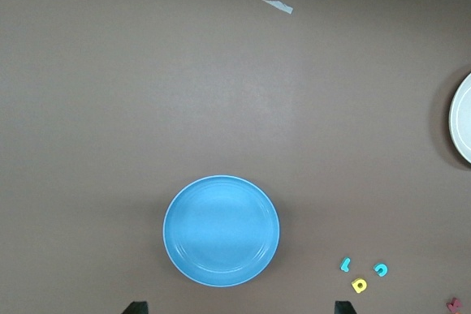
Say whether the blue plate at <221, 230> is less than 0.8m from the pincer tips. Format: JSON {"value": true}
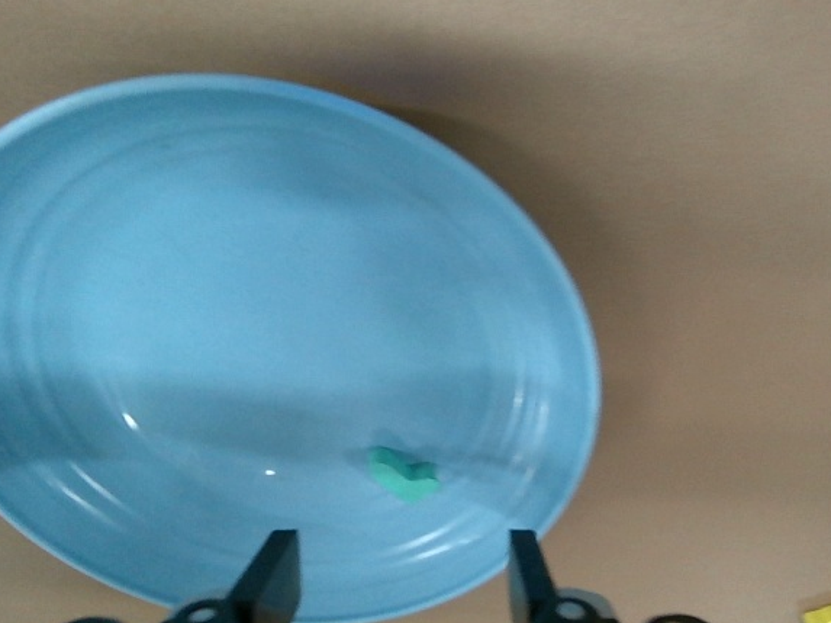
Say whether the blue plate at <241, 285> is less than 0.07m from the pincer tips. Format: JSON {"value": false}
